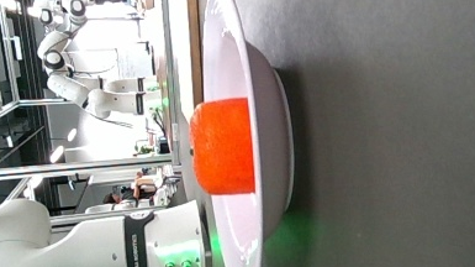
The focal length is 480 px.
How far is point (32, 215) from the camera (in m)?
0.869
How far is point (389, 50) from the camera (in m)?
0.174
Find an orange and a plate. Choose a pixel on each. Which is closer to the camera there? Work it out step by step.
Orange: pixel (223, 147), depth ≈ 29.5 cm
Plate: pixel (259, 231), depth ≈ 24.5 cm
Comparison: 24.5 < 29.5
Answer: plate
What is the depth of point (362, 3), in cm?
19.1
